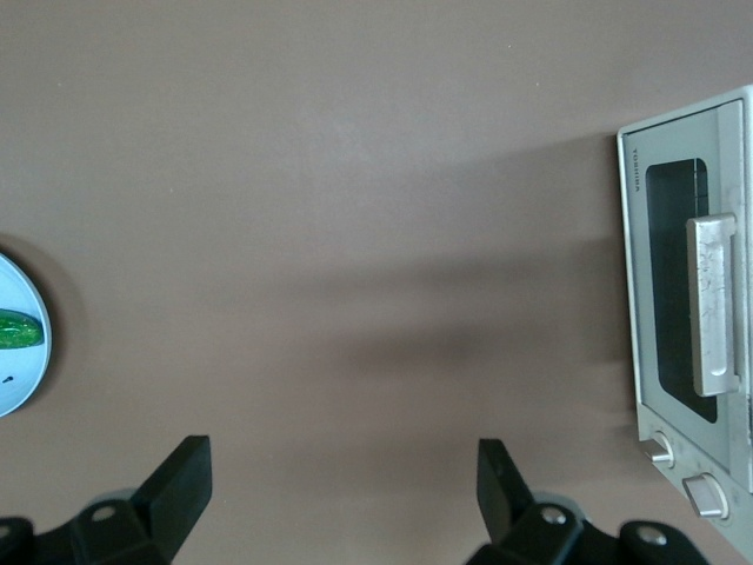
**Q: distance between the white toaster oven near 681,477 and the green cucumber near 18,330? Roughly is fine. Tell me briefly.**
Roughly 72cm in a straight line.

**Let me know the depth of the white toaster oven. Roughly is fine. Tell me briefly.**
The depth is 43cm.

